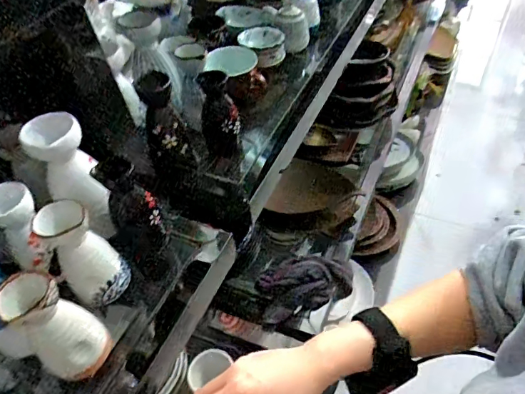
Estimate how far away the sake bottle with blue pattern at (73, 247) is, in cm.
46.6
